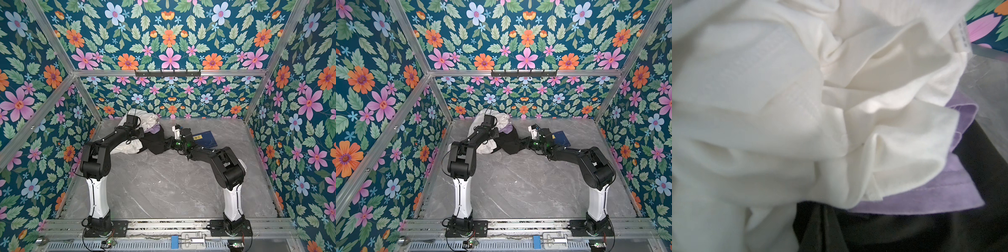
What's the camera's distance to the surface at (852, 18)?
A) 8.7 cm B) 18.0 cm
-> A
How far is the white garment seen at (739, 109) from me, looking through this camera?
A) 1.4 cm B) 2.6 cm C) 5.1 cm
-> C
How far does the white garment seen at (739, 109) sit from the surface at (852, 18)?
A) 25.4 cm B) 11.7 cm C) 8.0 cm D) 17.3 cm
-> C
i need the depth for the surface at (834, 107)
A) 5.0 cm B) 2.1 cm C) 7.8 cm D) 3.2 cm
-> C
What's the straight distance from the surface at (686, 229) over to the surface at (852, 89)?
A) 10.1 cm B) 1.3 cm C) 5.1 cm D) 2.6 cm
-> A
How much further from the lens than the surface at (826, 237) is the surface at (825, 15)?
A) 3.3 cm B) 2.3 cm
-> B
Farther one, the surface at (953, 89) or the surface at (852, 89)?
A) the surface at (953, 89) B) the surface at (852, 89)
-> A
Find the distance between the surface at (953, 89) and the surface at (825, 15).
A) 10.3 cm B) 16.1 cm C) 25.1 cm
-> A
